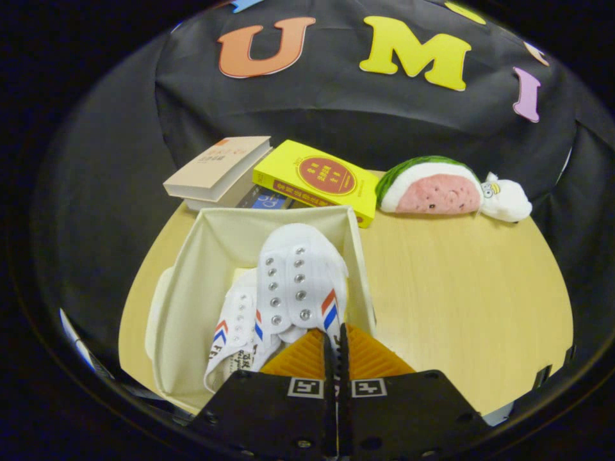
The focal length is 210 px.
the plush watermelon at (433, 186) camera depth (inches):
14
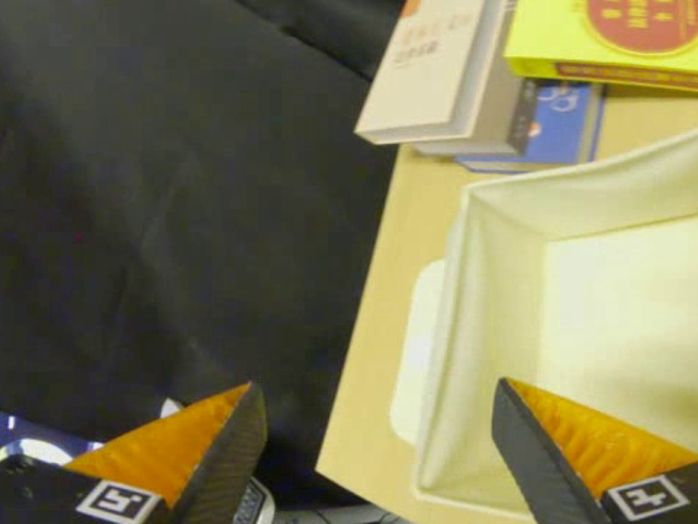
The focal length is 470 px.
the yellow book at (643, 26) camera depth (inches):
12
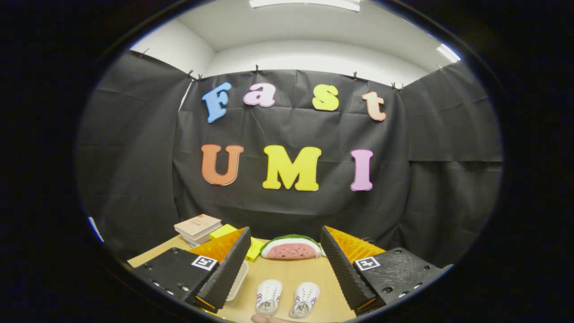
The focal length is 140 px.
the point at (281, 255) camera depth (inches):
21
